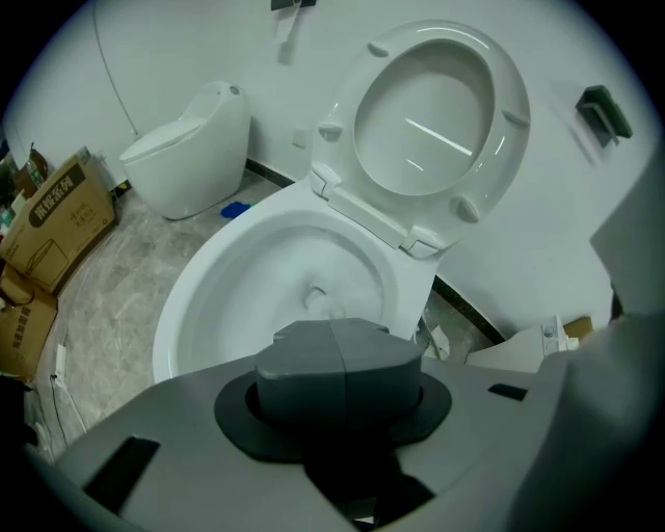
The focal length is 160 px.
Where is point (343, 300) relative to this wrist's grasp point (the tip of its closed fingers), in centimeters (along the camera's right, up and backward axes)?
(2.2, -4.0, -32.2)

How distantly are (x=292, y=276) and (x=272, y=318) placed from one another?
0.119m

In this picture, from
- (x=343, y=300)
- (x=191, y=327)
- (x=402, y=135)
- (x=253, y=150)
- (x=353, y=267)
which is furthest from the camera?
(x=253, y=150)

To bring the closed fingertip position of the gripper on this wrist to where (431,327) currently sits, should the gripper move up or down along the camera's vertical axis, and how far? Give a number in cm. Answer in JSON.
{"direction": "down", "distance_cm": 25.1}

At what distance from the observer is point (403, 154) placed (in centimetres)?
24.6

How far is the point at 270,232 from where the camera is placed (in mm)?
293

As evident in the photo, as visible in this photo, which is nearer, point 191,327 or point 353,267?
point 191,327

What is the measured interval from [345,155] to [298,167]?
621 millimetres

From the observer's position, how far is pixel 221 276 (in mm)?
223

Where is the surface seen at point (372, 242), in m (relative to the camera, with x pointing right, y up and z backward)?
(0.080, 0.050, -0.306)

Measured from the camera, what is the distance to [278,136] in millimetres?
670

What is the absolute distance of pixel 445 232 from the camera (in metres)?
0.249

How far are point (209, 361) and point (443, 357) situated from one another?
83.6 centimetres

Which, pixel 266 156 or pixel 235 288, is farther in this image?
pixel 266 156

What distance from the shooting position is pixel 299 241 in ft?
1.230

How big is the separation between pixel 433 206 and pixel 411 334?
0.714ft

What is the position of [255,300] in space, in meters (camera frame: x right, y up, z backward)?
(-0.177, -0.076, -0.333)

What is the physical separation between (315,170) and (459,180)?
10.46 inches

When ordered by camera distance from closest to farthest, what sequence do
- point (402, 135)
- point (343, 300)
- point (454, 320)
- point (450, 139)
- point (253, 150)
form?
point (450, 139) → point (402, 135) → point (343, 300) → point (454, 320) → point (253, 150)

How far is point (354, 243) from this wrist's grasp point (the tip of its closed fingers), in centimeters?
24.8

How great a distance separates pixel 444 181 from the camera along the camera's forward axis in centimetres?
21.1

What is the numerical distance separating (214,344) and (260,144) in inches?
41.65

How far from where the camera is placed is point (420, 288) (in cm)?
27.2

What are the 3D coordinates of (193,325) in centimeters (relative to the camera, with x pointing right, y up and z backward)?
(-18.9, -8.0, -16.6)

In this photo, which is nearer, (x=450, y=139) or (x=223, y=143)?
(x=450, y=139)

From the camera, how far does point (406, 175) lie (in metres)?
0.257

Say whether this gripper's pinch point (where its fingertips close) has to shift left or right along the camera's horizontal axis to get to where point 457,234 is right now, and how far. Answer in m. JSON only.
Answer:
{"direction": "right", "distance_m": 0.215}
